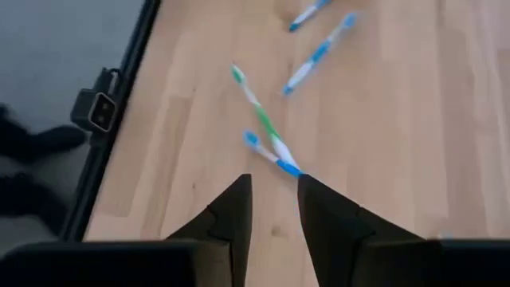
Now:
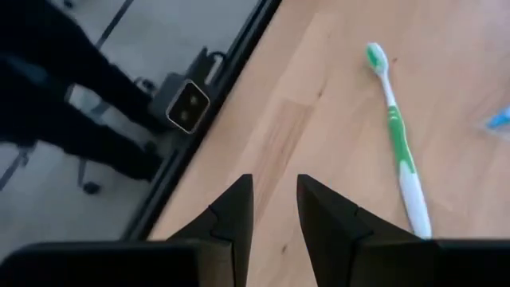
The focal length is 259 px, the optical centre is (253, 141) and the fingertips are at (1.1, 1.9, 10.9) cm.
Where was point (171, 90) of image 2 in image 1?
[88, 100]
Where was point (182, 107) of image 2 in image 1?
[98, 112]
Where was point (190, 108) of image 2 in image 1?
[104, 112]
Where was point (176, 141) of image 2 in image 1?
[94, 141]
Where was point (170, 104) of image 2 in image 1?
[90, 110]
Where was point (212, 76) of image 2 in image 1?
[113, 88]
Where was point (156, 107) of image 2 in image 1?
[78, 114]
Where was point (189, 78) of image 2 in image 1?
[100, 91]
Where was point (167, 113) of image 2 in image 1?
[89, 117]
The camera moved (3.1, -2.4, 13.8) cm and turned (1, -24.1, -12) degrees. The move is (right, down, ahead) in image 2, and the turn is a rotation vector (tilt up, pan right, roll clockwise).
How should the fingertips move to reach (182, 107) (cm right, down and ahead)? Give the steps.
Match in image 1: (98, 112)
Lens distortion: small
Corrected for the turn = (98, 112) rotated by (-1, 24.1, 12) degrees = (229, 103)
Disparity in x = 229 - 182 = 47 px
Pixels from centre = 229 - 253 = -24 px
Depth = (focal length * move right - pixels from centre * move ahead) / disparity = (259 * 3.1 - (-24) * 13.8) / 47 = (802.9 - (-331.2)) / 47 = 1134.1 / 47 = 24.1 cm
Right of the camera = (x - centre x) * depth / focal length = (182 - 253) * 24.1 / 259 = -6.6 cm
Down from the camera = (y - centre y) * depth / focal length = (107 - 141) * 24.1 / 259 = -3.2 cm
Offset = (right, down, depth) - fingertips = (-6.6, -3.2, 24.1) - (1.1, 1.9, 10.9) = (-7.7, -5.1, 13.2) cm
Between the fingers? no
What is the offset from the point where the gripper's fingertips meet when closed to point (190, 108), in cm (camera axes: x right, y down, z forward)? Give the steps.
Match in image 1: (104, 112)
Lens distortion: small
Corrected for the turn = (104, 112) rotated by (-1, 24.1, 12) degrees = (233, 104)
Disparity in x = 233 - 190 = 43 px
Pixels from centre = 233 - 253 = -20 px
Depth = (focal length * move right - pixels from centre * move ahead) / disparity = (259 * 3.1 - (-20) * 13.8) / 43 = (802.9 - (-276)) / 43 = 1078.9 / 43 = 25.1 cm
Right of the camera = (x - centre x) * depth / focal length = (190 - 253) * 25.1 / 259 = -6.1 cm
Down from the camera = (y - centre y) * depth / focal length = (108 - 141) * 25.1 / 259 = -3.2 cm
Offset = (right, down, depth) - fingertips = (-6.1, -3.2, 25.1) - (1.1, 1.9, 10.9) = (-7.2, -5.1, 14.2) cm
Between the fingers? no
